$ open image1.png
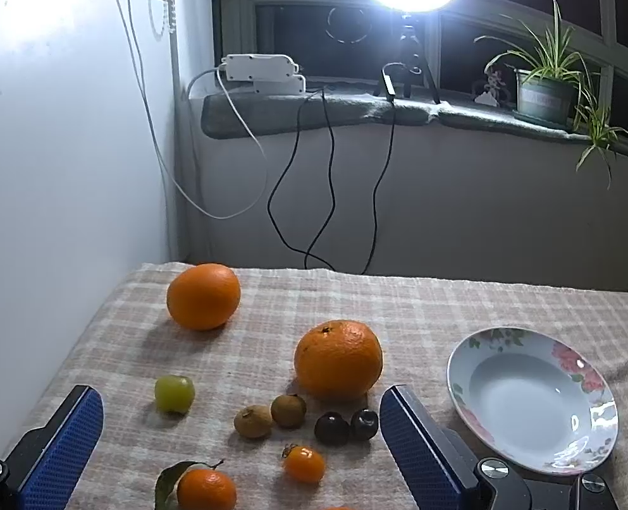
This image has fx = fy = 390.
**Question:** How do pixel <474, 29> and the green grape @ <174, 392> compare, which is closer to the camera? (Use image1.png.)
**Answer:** green grape @ <174, 392>

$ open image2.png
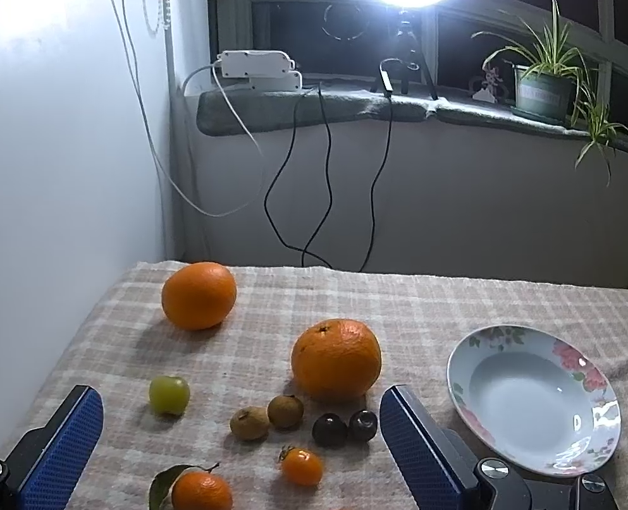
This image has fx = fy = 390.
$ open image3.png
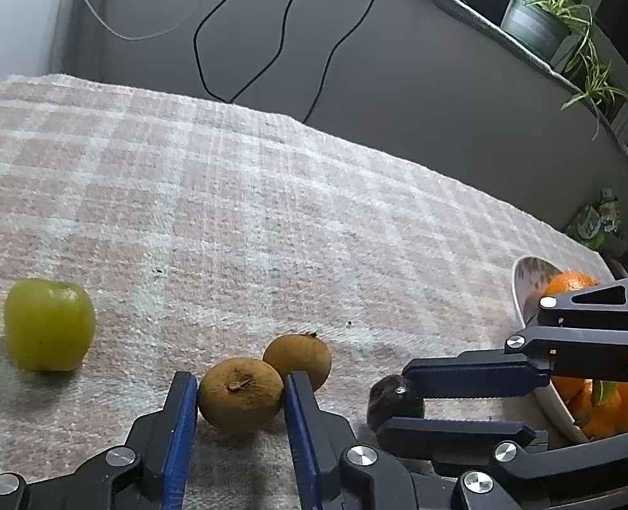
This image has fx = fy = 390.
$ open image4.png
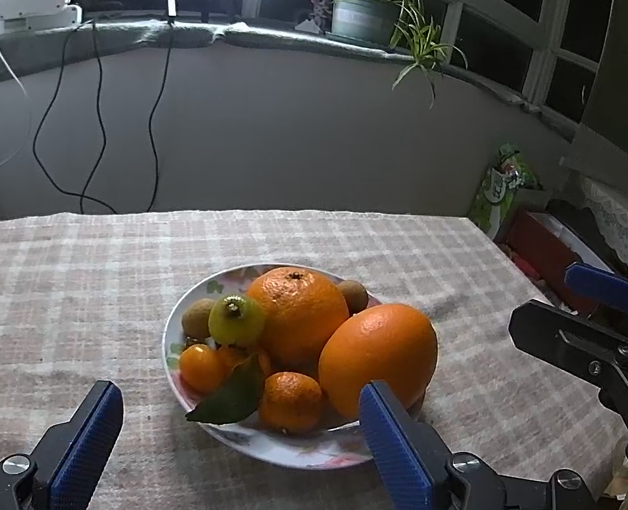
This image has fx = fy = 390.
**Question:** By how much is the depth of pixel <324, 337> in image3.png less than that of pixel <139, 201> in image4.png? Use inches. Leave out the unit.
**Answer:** 19.5

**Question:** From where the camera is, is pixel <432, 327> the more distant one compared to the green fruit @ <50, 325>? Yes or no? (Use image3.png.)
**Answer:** yes

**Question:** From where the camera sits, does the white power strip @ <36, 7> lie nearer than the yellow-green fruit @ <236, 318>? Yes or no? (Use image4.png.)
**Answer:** no

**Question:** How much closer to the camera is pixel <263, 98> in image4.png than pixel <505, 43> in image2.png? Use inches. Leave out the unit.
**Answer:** 22.7

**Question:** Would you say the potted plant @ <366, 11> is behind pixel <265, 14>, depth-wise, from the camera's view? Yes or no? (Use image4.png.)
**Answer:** no

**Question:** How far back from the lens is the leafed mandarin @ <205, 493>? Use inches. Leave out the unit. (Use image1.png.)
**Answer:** 7.7

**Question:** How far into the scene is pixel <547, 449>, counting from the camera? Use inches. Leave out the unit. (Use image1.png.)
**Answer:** 10.1

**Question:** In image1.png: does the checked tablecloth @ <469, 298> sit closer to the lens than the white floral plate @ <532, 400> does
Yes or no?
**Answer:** no

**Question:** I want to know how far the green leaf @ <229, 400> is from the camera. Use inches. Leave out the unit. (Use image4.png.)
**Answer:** 7.6

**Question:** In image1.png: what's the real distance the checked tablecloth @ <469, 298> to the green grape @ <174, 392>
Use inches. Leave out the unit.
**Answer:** 14.5

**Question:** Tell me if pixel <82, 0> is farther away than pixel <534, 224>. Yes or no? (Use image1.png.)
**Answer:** no

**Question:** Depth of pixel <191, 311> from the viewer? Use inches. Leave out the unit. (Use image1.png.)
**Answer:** 14.2

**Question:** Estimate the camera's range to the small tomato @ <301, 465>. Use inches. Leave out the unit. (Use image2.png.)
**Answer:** 9.1

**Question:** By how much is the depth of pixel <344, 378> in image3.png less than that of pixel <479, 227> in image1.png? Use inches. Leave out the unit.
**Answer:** 23.8

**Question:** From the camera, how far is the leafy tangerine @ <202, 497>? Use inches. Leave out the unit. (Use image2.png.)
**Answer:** 7.5

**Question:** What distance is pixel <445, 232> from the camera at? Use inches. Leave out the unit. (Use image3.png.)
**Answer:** 11.8

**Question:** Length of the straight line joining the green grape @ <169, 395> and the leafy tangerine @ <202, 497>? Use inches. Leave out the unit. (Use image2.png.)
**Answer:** 4.1

